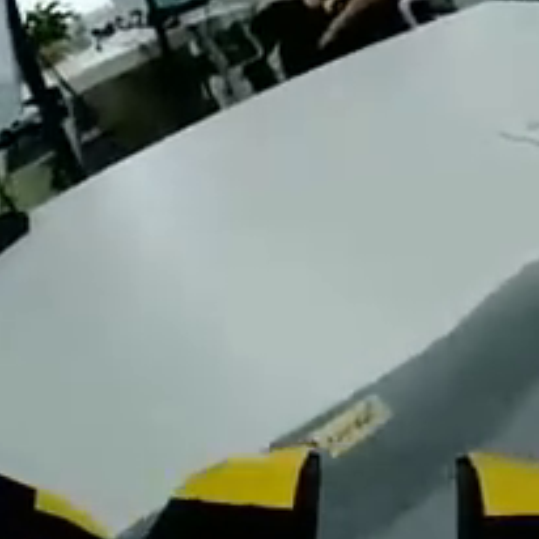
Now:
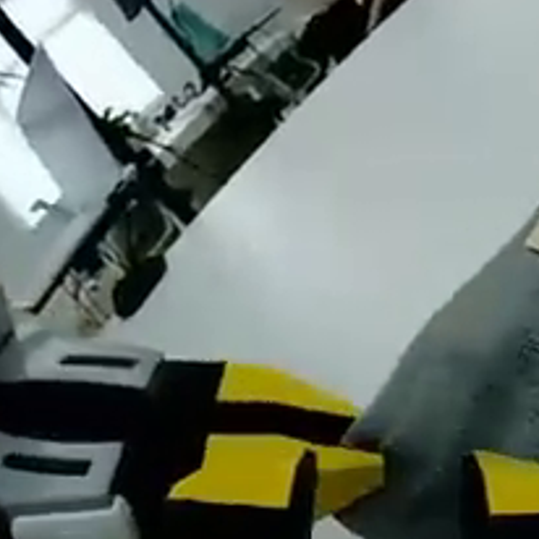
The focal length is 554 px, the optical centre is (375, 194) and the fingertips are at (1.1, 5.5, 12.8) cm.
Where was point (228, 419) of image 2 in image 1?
[39, 526]
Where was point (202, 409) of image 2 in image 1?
[24, 516]
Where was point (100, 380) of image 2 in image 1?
out of view
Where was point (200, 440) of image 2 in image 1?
out of view
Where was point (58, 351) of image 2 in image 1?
out of view
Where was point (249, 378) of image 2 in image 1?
[52, 501]
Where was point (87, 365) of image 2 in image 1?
out of view
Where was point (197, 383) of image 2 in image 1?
[20, 494]
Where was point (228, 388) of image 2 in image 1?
[40, 503]
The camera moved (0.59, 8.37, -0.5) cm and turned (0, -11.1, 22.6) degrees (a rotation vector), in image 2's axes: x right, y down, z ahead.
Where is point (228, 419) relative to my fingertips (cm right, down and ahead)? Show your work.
Same point in image 1: (39, 526)
Lens distortion: too large to triangulate
Depth by eye ≈ 14.0 cm
Right of the camera ≈ -4.0 cm
Down from the camera ≈ 6.2 cm
Offset = (right, down, depth) - fingertips = (-4.0, 6.2, 14.0) - (1.1, 5.5, 12.8) = (-5.1, 0.7, 1.2) cm
Is that point where the fingertips would close? no
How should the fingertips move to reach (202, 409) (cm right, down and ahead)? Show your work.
Same point in image 1: (24, 516)
Lens distortion: too large to triangulate
Depth by eye ≈ 14.1 cm
Right of the camera ≈ -4.8 cm
Down from the camera ≈ 6.0 cm
Offset = (right, down, depth) - fingertips = (-4.8, 6.0, 14.1) - (1.1, 5.5, 12.8) = (-5.9, 0.5, 1.3) cm
Is that point where the fingertips would close? no
